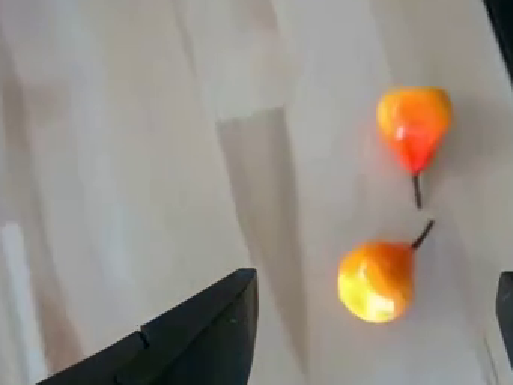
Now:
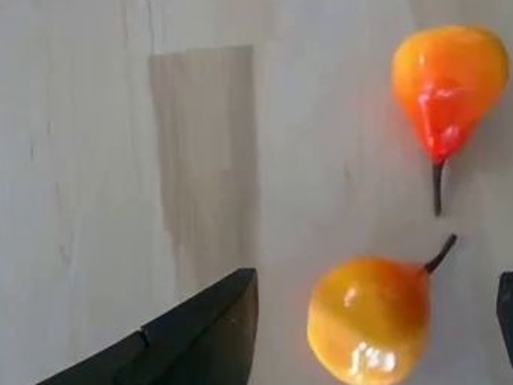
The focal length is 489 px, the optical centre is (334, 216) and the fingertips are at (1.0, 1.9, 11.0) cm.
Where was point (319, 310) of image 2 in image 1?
[345, 277]
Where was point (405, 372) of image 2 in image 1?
[402, 311]
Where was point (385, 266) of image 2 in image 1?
[385, 247]
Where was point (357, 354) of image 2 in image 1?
[369, 302]
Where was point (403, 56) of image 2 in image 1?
[382, 109]
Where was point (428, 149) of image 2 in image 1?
[406, 167]
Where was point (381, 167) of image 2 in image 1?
[379, 177]
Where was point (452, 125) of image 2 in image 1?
[420, 151]
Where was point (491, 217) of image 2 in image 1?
[458, 205]
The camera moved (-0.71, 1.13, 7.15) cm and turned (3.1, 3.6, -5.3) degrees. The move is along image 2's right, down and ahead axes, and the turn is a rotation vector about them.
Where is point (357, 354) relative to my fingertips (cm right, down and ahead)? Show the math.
In image 1: (369, 302)
Lens distortion: small
With the camera's turn undone = (369, 302) rotated by (-3.1, -3.6, 5.3) degrees = (329, 331)
Parallax in x = 329 - 357 = -28 px
Pixels from centre = 329 - 334 = -5 px
Depth = (focal length * move right - pixels from centre * move ahead) / parallax = (489 * (-0.71) - (-5) * 7.15) / (-28) = (-347.19 - (-35.75)) / (-28) = -311.44 / (-28) = 11.1 cm
Right of the camera = (x - centre x) * depth / focal length = (357 - 334) * 11.1 / 489 = 0.5 cm
Down from the camera = (y - centre y) * depth / focal length = (354 - 216) * 11.1 / 489 = 3.1 cm
Offset = (right, down, depth) - fingertips = (0.5, 3.1, 11.1) - (1.0, 1.9, 11.0) = (-0.5, 1.2, 0.1) cm
If I closed now, would that point be between the fingertips? maybe
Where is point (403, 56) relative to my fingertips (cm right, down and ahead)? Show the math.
In image 1: (382, 109)
Lens distortion: small
With the camera's turn undone = (382, 109) rotated by (-3.1, -3.6, 5.3) degrees = (359, 140)
Parallax in y = 140 - 56 = 84 px
Pixels from centre = 140 - 216 = -76 px
Depth = (focal length * move down - pixels from centre * move ahead) / parallax = (489 * 1.13 - (-76) * 7.15) / 84 = (552.57 - (-543.4)) / 84 = 1095.97 / 84 = 13.0 cm
Right of the camera = (x - centre x) * depth / focal length = (403 - 334) * 13.0 / 489 = 1.8 cm
Down from the camera = (y - centre y) * depth / focal length = (56 - 216) * 13.0 / 489 = -4.3 cm
Offset = (right, down, depth) - fingertips = (1.8, -4.3, 13.0) - (1.0, 1.9, 11.0) = (0.8, -6.2, 2.0) cm
If I closed now, would that point be between the fingertips? no
